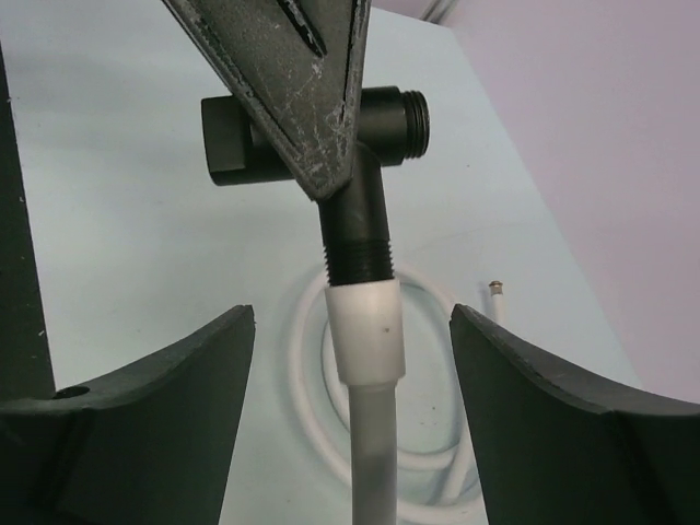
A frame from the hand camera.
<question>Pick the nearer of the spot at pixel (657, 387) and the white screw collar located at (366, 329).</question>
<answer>The white screw collar located at (366, 329).</answer>
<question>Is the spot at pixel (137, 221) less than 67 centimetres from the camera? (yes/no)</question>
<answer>Yes.</answer>
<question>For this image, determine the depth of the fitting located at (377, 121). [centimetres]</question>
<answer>12.2 centimetres.</answer>
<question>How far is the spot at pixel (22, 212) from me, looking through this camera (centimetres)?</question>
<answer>32.3 centimetres.</answer>
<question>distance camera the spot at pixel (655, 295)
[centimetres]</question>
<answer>60.5 centimetres.</answer>
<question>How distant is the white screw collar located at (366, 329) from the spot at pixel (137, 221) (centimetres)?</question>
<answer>31.0 centimetres.</answer>
